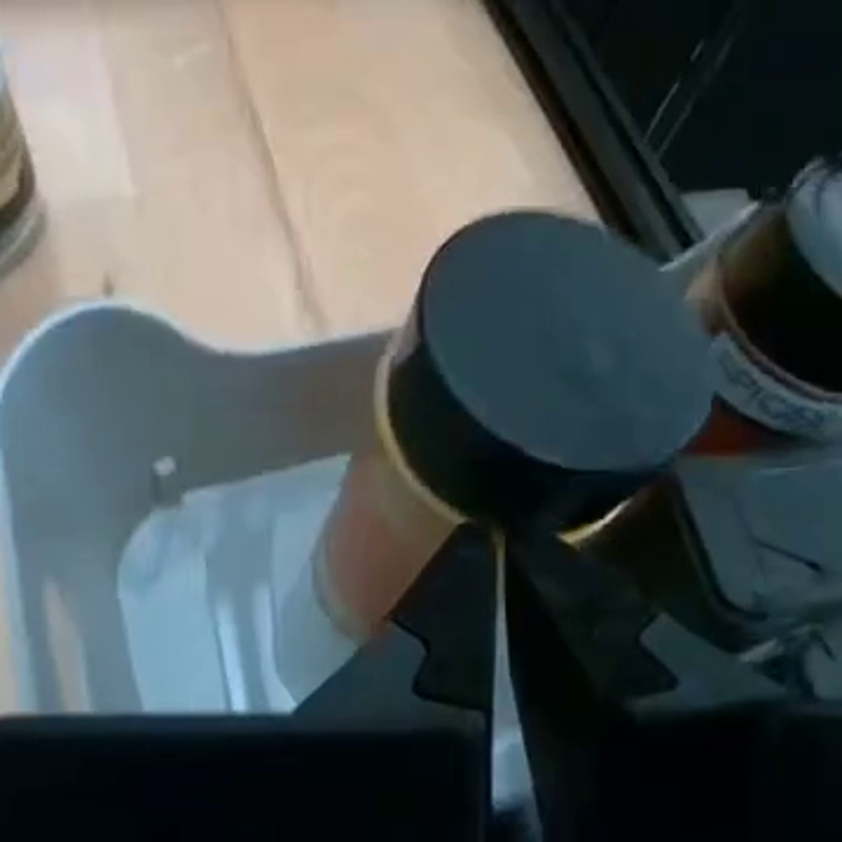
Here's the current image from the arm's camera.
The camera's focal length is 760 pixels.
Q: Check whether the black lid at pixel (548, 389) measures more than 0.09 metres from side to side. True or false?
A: false
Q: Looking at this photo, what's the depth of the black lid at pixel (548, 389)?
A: 9.8 centimetres
